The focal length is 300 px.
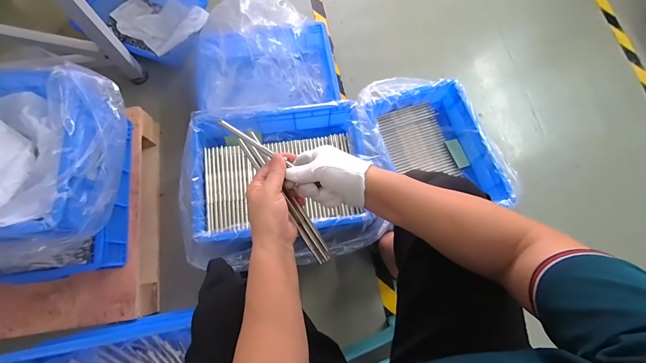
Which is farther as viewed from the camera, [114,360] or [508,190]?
[508,190]

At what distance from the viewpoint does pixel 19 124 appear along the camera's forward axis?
598 millimetres

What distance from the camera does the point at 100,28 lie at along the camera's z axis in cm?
76.3

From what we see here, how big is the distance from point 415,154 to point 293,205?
0.591 metres

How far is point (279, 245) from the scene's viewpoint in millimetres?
369

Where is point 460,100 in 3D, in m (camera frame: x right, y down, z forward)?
(0.409, -0.240, 0.894)

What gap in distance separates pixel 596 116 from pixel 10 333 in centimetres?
175.1

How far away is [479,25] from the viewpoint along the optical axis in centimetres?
99.2

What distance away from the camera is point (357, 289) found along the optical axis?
84.6cm

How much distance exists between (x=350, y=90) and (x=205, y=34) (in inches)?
18.22

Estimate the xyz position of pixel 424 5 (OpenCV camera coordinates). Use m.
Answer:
(0.357, -0.618, 1.058)

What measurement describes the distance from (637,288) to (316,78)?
0.831 meters

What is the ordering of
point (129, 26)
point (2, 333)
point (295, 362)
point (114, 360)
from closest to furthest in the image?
1. point (295, 362)
2. point (114, 360)
3. point (2, 333)
4. point (129, 26)

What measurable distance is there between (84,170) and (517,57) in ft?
4.230

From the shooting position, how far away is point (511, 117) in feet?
3.393

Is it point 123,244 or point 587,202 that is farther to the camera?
point 587,202

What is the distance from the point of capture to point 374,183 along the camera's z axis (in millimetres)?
366

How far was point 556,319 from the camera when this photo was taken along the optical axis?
27.6 cm

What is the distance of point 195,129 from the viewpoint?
72.4cm

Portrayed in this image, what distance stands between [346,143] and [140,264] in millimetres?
604

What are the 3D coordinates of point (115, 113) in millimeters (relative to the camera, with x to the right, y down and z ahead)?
(-418, -138, 607)

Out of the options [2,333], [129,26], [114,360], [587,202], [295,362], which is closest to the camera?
[295,362]

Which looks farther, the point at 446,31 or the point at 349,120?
the point at 446,31
